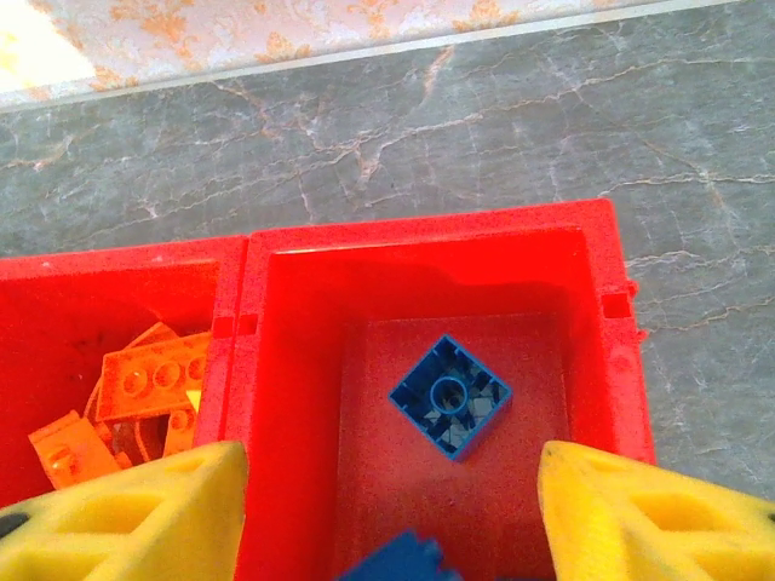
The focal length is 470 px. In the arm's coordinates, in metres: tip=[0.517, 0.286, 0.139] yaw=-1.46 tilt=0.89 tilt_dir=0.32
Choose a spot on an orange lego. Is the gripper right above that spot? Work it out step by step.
Orange lego: at (147, 380)
Going straight down, the gripper lands at: (462, 478)
Error right in the picture ≈ -0.133 m
Error up in the picture ≈ 0.041 m
Picture right, in the arm's axes = (cos(yaw), sin(yaw)) = (cos(-1.46), sin(-1.46)) = (0.111, -0.994)
Picture up, in the arm's axes = (-sin(yaw), cos(yaw)) = (0.994, 0.111)
Move = error right × picture right + error up × picture up = -0.133 × (0.111, -0.994) + 0.041 × (0.994, 0.111) = (0.026, 0.137) m
Goal = tip + move = (0.517, 0.286) + (0.026, 0.137) = (0.543, 0.423) m
Distance to move = √(0.026² + 0.137²) = 0.139 m
Lined up (within 0.02 m)? 0.139 ≥ 0.02, so no
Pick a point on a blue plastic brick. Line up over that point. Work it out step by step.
Blue plastic brick: at (451, 396)
Going straight down, the gripper lands at: (462, 478)
Error right in the picture ≈ 0.001 m
Error up in the picture ≈ 0.029 m
Picture right, in the arm's axes = (cos(yaw), sin(yaw)) = (cos(-1.46), sin(-1.46)) = (0.111, -0.994)
Picture up, in the arm's axes = (-sin(yaw), cos(yaw)) = (0.994, 0.111)
Move = error right × picture right + error up × picture up = 0.001 × (0.111, -0.994) + 0.029 × (0.994, 0.111) = (0.029, 0.002) m
Goal = tip + move = (0.517, 0.286) + (0.029, 0.002) = (0.546, 0.288) m
Distance to move = √(0.029² + 0.002²) = 0.029 m
Lined up before moving (within 0.02 m)? 0.029 ≥ 0.02, so no
